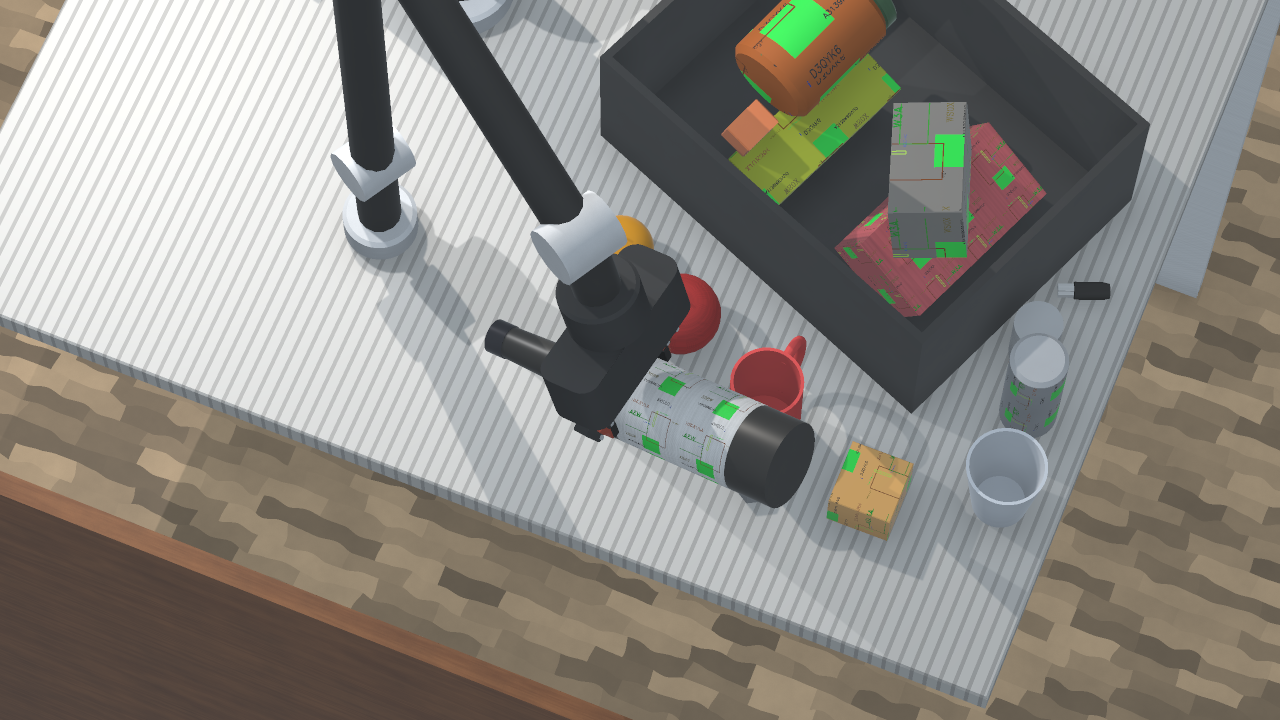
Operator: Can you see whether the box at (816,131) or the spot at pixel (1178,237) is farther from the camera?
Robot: spot at pixel (1178,237)
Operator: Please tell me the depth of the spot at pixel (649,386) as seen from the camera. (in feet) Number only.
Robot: 12.7
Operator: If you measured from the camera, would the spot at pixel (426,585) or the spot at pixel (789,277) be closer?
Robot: spot at pixel (789,277)
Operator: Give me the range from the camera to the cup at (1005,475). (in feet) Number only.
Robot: 13.9
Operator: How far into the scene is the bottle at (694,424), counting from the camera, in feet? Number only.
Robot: 12.6
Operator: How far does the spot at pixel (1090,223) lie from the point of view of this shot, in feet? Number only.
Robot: 14.1
